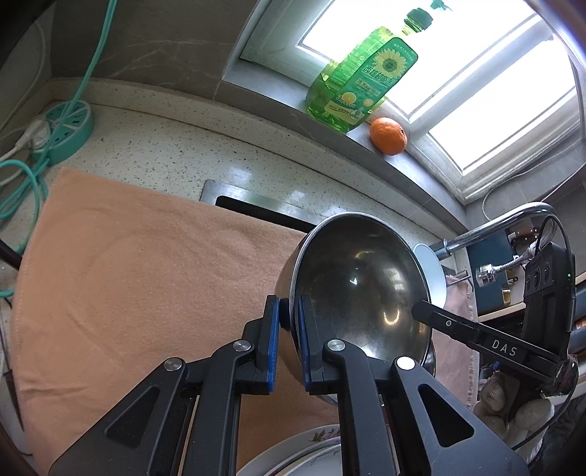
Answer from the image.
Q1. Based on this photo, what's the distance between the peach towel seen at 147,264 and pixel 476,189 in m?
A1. Estimated: 0.865 m.

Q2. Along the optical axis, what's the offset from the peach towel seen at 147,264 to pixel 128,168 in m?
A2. Approximately 0.050 m.

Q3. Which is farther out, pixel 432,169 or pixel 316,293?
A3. That's pixel 432,169.

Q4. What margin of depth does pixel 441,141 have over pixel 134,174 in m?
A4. Something like 0.261 m.

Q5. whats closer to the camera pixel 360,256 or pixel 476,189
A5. It's pixel 360,256.

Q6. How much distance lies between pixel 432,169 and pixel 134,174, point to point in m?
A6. 0.648 m or so.

